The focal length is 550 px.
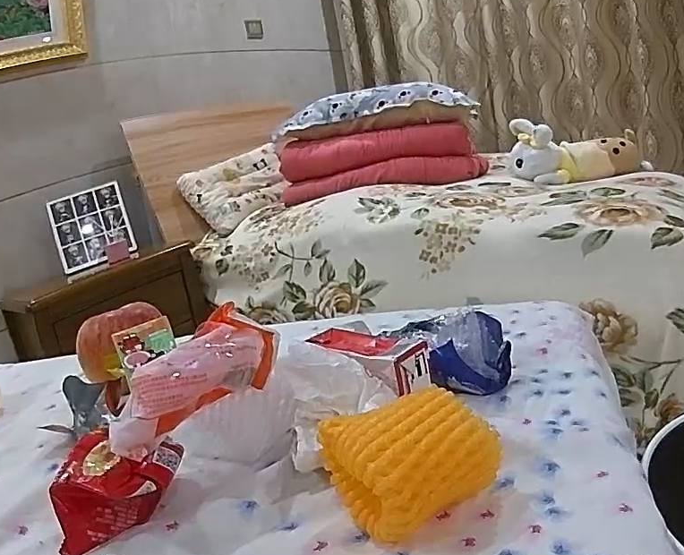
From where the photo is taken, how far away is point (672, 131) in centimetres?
171.2

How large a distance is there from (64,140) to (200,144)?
0.49m

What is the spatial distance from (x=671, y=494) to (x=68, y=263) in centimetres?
161.4

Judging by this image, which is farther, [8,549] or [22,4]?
[22,4]

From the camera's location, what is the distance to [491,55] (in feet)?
6.79

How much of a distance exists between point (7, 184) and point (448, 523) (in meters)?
1.76

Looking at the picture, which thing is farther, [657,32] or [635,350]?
[657,32]

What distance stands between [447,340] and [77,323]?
1254 millimetres

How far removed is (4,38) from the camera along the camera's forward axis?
144.0 centimetres

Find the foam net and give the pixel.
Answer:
(407, 460)

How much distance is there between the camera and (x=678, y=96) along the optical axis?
1.67m

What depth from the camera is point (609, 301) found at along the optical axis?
34.74 inches

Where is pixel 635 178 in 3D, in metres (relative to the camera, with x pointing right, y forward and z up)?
(0.691, 1.189, 0.271)

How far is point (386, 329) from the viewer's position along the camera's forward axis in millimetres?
505

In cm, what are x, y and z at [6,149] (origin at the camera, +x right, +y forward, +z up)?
(-106.1, 151.1, 46.7)

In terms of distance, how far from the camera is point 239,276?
1.53 metres

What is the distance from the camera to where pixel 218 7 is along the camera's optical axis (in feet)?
6.87

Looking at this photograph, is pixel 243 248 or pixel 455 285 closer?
pixel 455 285
